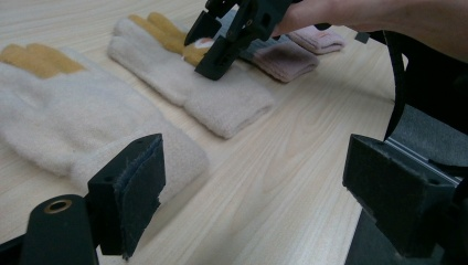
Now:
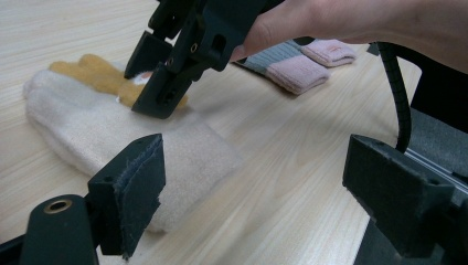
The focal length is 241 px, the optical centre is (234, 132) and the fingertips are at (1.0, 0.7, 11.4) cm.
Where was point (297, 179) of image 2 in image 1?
[286, 172]
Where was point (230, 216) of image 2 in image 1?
[215, 214]
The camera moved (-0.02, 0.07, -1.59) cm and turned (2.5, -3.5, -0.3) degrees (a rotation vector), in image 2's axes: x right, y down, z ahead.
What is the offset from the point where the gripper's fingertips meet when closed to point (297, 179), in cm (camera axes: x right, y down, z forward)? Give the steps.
In image 1: (286, 172)
Lens distortion: small
Corrected for the turn = (286, 172) rotated by (-2.5, 3.5, 0.3) degrees = (302, 184)
Shift in x = 302 - 297 = 5 px, too small to triangulate
Depth by eye ≈ 20.5 cm
Right of the camera = (x - centre x) * depth / focal length = (297 - 234) * 20.5 / 241 = 5.4 cm
Down from the camera = (y - centre y) * depth / focal length = (179 - 132) * 20.5 / 241 = 4.0 cm
Offset = (right, down, depth) - fingertips = (5.4, 4.0, 20.5) - (1.0, 0.7, 11.4) = (4.4, 3.3, 9.1) cm
Would the fingertips close on that exact spot? no
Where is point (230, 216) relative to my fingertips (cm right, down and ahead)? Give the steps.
In image 1: (215, 214)
Lens distortion: small
Corrected for the turn = (215, 214) rotated by (-2.5, 3.5, 0.3) degrees = (229, 226)
Shift in y = 226 - 216 = 10 px
Pixels from centre = 226 - 132 = 94 px
Depth = (focal length * move down - pixels from centre * move ahead) / shift = (241 * 0.07 - 94 * (-1.59)) / 10 = (16.87 - (-149.46)) / 10 = 166.33 / 10 = 16.6 cm
Right of the camera = (x - centre x) * depth / focal length = (230 - 234) * 16.6 / 241 = -0.3 cm
Down from the camera = (y - centre y) * depth / focal length = (216 - 132) * 16.6 / 241 = 5.8 cm
Offset = (right, down, depth) - fingertips = (-0.3, 5.8, 16.6) - (1.0, 0.7, 11.4) = (-1.3, 5.1, 5.2) cm
Would the fingertips close on that exact spot? no
